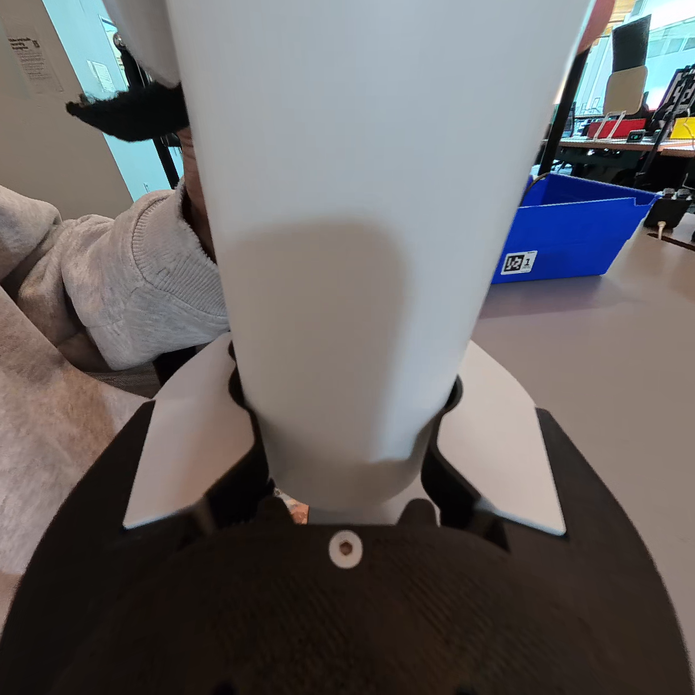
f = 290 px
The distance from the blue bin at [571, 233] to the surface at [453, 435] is 16 in.
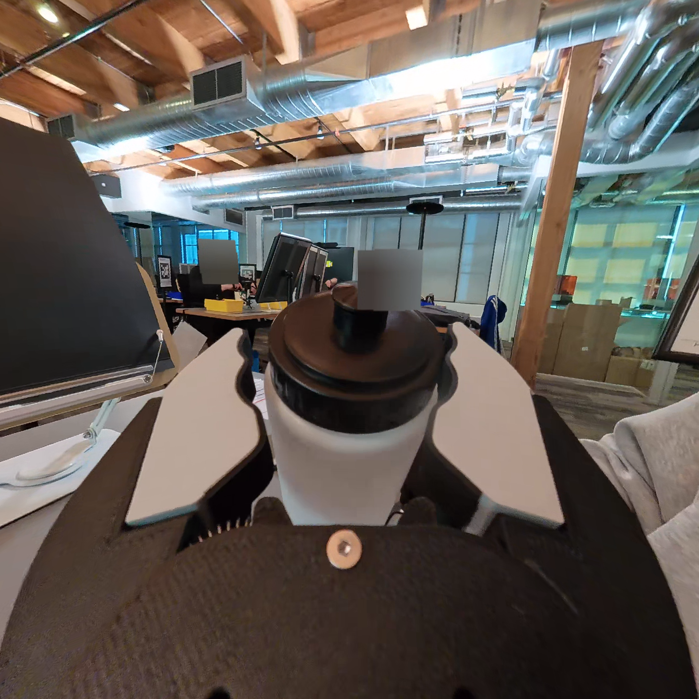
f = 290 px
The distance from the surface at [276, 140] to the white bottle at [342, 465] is 229 in.
